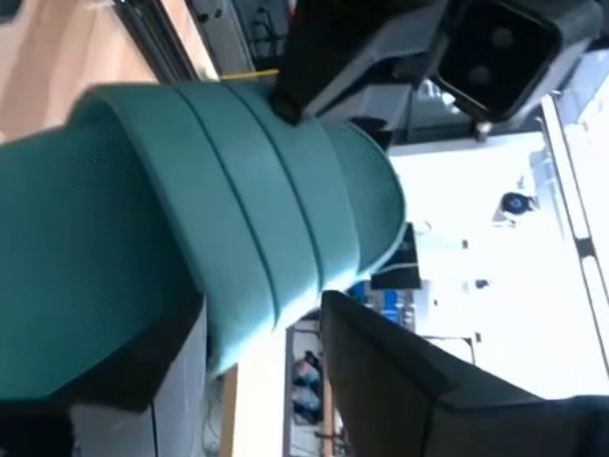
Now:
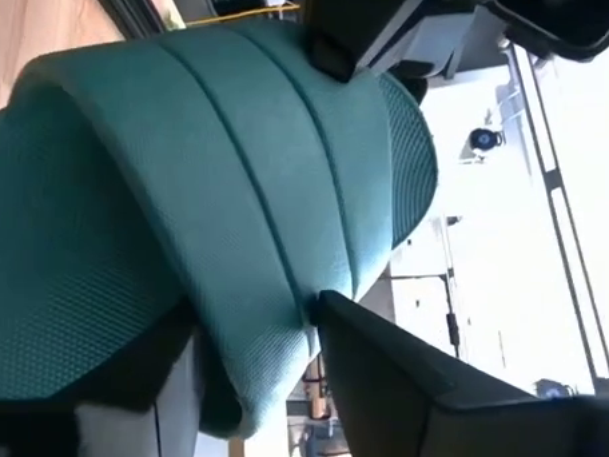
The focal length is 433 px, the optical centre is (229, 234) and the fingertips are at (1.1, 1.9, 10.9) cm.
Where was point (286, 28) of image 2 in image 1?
[260, 87]
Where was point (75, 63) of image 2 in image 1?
[117, 93]
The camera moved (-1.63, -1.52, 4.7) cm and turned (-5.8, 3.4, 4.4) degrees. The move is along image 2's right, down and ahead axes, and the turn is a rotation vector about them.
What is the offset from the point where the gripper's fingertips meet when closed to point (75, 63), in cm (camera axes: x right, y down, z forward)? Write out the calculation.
Same point in image 1: (117, 93)
Lens distortion: too large to triangulate
Depth by eye: about 9.0 cm
Right of the camera = (x - centre x) * depth / focal length = (75 - 229) * 9.0 / 433 = -3.2 cm
Down from the camera = (y - centre y) * depth / focal length = (63 - 234) * 9.0 / 433 = -3.6 cm
From the fingertips = (right, down, depth) - fingertips = (-3.2, -3.6, 9.0) - (1.1, 1.9, 10.9) = (-4.3, -5.5, -1.9) cm
Between the fingers? no
